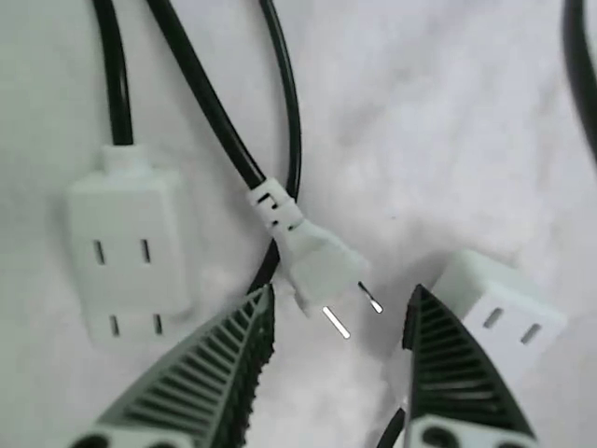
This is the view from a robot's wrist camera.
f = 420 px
Is the surface at [181, 129] at less than 50 mm from the camera? Reply YES or NO.
Answer:
NO.
Is the white outlet socket near [131, 257] at less than 160 mm from the camera? Reply YES or NO.
Answer:
YES.
Is the white two-prong plug near [312, 261] at less than 60 mm from the camera? Reply YES or NO.
Answer:
NO.
Is the surface at [405, 243] at less than 60 mm from the camera? Reply YES or NO.
Answer:
NO.
